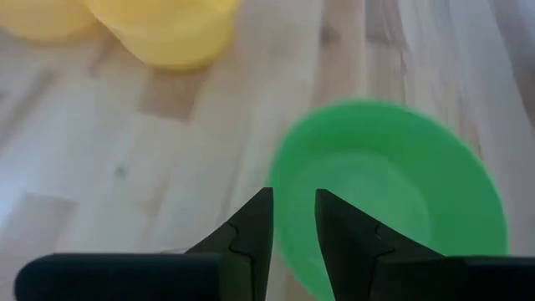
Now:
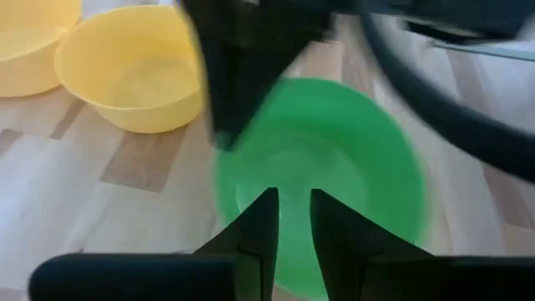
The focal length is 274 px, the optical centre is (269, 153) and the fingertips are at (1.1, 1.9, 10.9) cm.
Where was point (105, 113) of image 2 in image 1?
[131, 46]
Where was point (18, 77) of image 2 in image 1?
[52, 15]
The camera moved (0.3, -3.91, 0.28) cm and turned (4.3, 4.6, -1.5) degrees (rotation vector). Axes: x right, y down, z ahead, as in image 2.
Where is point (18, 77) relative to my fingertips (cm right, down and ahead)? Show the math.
In image 1: (52, 15)
Lens distortion: small
Without the rotation = (52, 15) rotated by (-4.3, -4.6, 1.5) degrees = (26, 25)
Parallax in y = 25 − 77 = -52 px
Pixels from centre = 25 − 153 = -128 px
Depth = (focal length × move down − pixels from centre × move ahead) / parallax = (274 × (-3.91) − (-128) × 0.28) / (-52) = (-1071.34 − (-35.84)) / (-52) = -1035.5 / (-52) = 19.9 cm
Right of the camera ≈ -18.5 cm
Down from the camera ≈ -5.6 cm
Offset = (right, down, depth) − fingertips = (-18.5, -5.6, 19.9) − (1.1, 1.9, 10.9) = (-19.6, -7.5, 9.0) cm
Would the fingertips close on that exact spot? no
